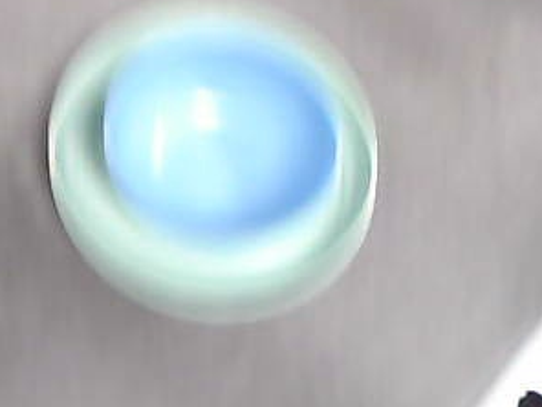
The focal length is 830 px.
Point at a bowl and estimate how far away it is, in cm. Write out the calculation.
Pixel: (216, 134)
Edge pixels: (48, 160), (376, 160)
Size in the image = 376 - 48 = 328 px
True size ~ 20.4 cm
Distance from the camera = focal length * true size / size in the image = 830 * 20.4 / 328 = 51.6 cm
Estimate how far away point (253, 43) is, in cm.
50.9
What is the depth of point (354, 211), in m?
0.517
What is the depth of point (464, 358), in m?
0.503
